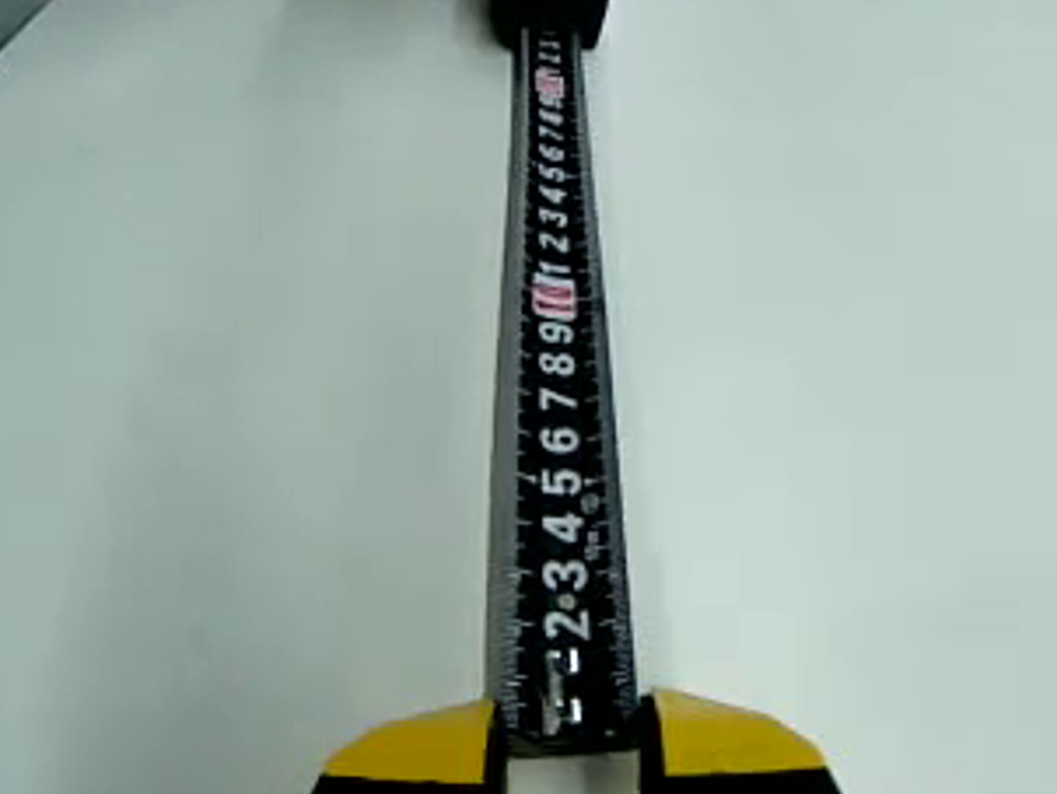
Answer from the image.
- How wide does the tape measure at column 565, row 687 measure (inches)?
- 0.9 inches, roughly.
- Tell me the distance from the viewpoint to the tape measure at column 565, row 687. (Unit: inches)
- 4.5 inches.
